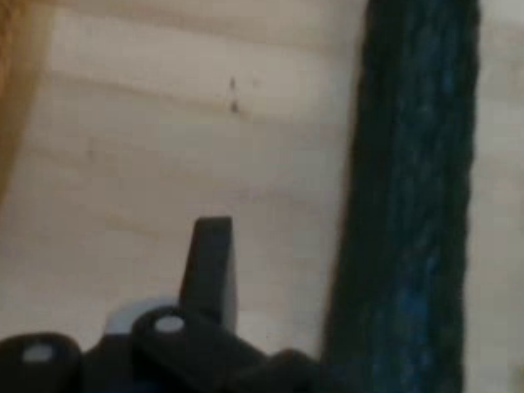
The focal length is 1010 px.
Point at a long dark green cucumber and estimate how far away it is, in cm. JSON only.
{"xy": [394, 321], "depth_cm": 27.0}
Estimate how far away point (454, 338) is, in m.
0.274
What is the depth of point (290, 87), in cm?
34.2
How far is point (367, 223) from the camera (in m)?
0.288
